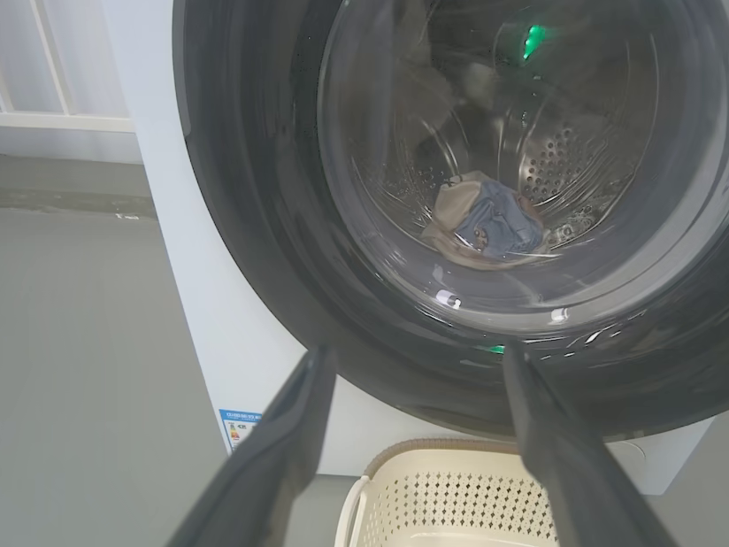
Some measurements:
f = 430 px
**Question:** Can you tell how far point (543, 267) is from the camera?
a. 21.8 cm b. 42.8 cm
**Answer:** b

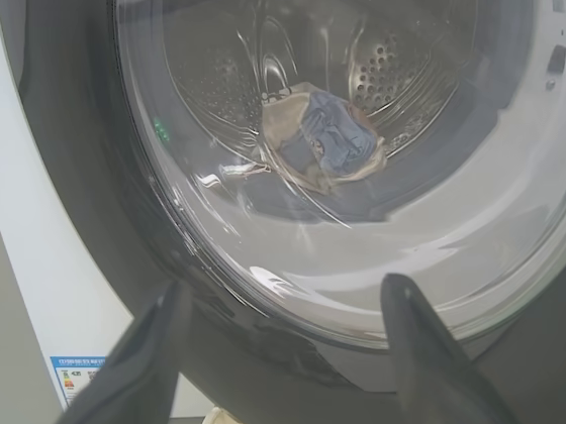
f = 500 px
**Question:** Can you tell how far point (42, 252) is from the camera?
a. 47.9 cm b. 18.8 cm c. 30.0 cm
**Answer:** a

